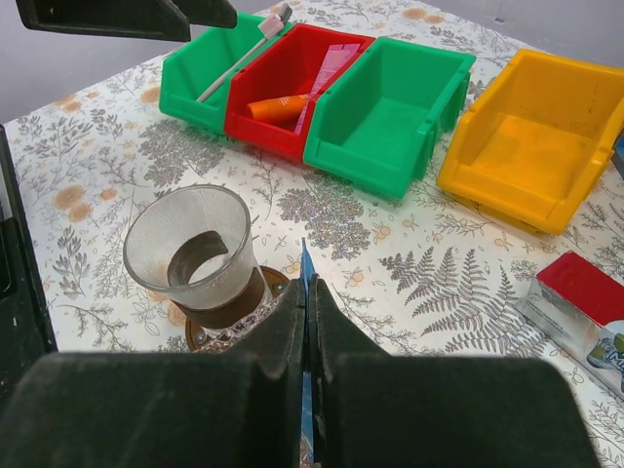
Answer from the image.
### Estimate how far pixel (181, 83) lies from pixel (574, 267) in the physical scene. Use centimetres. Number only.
50.7

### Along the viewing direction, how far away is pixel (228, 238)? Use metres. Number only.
0.295

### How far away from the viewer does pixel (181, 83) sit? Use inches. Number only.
20.7

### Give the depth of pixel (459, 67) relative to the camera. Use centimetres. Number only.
40.4

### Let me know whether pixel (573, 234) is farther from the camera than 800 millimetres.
No.

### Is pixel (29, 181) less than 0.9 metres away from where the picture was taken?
Yes.

